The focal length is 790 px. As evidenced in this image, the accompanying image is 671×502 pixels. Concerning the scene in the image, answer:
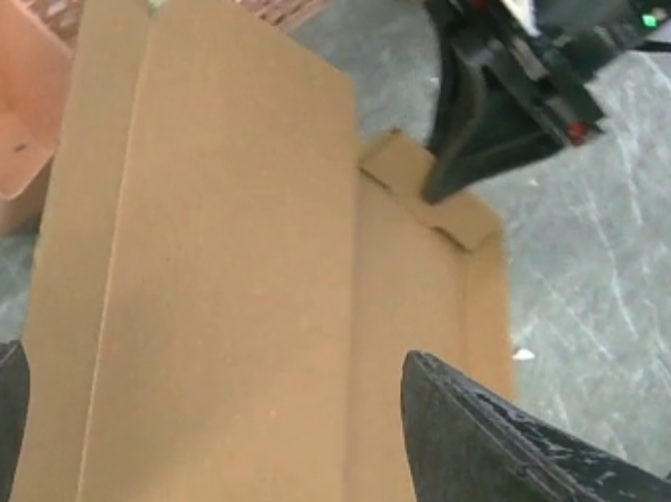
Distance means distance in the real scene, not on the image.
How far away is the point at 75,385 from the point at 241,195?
4.55 inches

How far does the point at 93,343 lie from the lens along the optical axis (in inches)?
10.25

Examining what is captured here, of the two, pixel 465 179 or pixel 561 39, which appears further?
pixel 465 179

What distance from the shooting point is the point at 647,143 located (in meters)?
0.704

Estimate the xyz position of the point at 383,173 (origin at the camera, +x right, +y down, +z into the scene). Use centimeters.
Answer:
(2.5, -4.3, 44.2)

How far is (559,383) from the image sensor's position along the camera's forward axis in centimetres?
54.7

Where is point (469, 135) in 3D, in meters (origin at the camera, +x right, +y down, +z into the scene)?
(0.066, -0.058, 0.406)

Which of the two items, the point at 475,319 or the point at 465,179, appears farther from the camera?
the point at 475,319

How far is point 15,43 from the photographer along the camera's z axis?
404 millimetres

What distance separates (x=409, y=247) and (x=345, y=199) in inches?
3.46

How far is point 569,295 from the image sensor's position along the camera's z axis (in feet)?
1.926

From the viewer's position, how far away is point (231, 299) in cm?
31.5

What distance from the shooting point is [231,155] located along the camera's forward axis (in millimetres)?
331

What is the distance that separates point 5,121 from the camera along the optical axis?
17.59 inches

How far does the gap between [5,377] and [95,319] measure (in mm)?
141

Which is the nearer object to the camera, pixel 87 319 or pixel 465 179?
pixel 87 319

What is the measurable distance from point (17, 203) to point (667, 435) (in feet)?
1.493

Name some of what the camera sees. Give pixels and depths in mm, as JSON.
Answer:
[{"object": "cardboard", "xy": [203, 319], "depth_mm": 302}]
